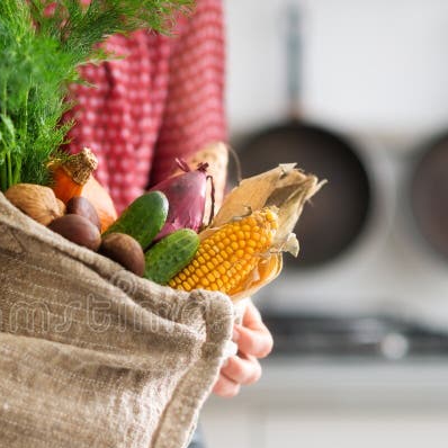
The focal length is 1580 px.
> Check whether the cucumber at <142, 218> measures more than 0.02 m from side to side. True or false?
true
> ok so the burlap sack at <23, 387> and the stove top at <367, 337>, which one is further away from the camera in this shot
I think the stove top.
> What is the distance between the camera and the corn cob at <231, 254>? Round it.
The corn cob at <231, 254> sits about 1.4 m away.
